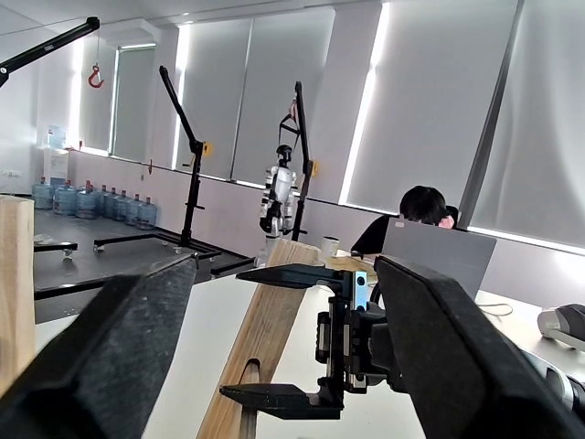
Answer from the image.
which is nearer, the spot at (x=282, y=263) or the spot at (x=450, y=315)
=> spot at (x=450, y=315)
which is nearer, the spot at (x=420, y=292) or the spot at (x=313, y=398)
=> spot at (x=420, y=292)
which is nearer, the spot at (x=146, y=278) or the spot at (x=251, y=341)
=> spot at (x=146, y=278)
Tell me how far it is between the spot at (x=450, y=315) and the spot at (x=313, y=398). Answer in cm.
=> 16.2
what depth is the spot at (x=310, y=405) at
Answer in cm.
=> 18.6
